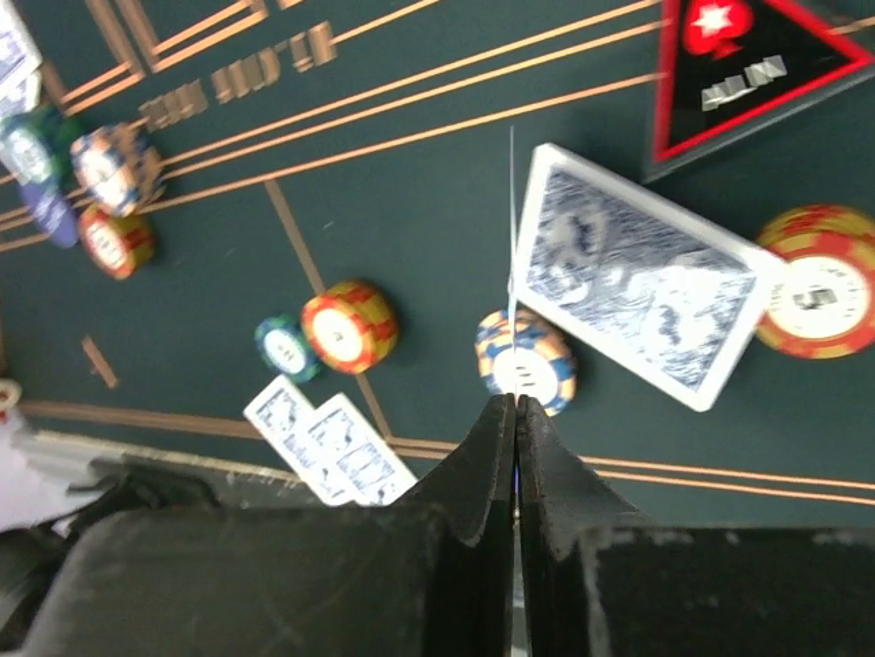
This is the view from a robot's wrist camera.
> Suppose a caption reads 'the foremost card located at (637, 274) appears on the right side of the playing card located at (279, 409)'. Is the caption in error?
no
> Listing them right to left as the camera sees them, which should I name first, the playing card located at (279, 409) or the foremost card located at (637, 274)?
the foremost card
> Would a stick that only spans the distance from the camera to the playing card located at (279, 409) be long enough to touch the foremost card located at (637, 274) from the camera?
yes
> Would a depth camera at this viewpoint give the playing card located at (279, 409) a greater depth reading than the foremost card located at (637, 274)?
yes
